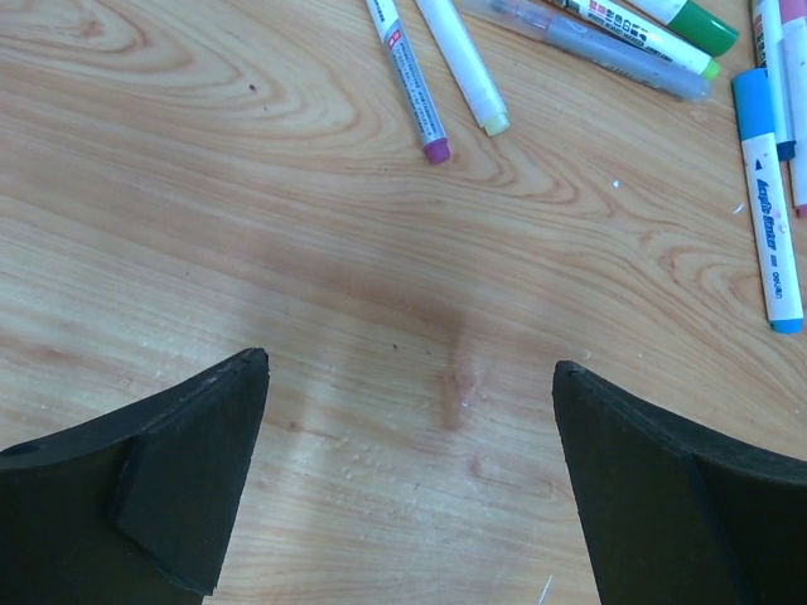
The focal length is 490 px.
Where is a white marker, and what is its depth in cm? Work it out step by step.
Pixel: (447, 25)
Edge pixels: (452, 70), (480, 56)
Size in the image = √((480 − 452)² + (70 − 56)²) = 31 px
Real size ≈ 1.3 cm
Depth = focal length × real size / size in the image = 490 × 1.3 / 31 = 20.5 cm
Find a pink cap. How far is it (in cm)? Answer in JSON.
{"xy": [438, 151], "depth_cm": 19.8}
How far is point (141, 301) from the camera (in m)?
0.187
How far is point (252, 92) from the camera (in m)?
0.195
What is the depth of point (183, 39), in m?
0.191
